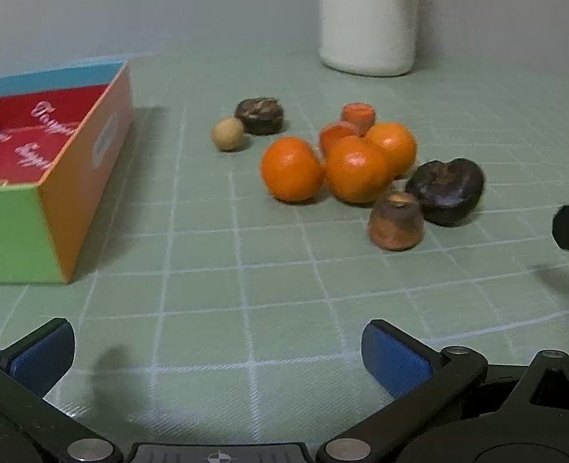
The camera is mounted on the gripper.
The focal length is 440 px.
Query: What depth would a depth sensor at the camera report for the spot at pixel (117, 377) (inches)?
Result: The camera is 6.1 inches from the spot at pixel (117, 377).
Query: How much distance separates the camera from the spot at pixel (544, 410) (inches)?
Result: Maybe 2.7 inches.
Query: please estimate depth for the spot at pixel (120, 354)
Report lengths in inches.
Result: That's 6.5 inches.
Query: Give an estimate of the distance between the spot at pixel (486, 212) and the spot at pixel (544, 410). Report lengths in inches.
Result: Looks like 8.8 inches.
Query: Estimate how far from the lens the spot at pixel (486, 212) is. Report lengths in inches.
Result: I'd estimate 10.6 inches.
